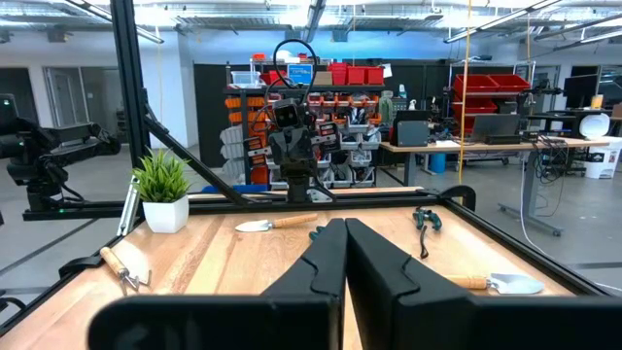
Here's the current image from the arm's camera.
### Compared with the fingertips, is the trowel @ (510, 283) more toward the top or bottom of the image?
bottom

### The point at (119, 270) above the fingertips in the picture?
no

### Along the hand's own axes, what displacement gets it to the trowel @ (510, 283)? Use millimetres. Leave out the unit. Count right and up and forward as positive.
[267, -238, 268]

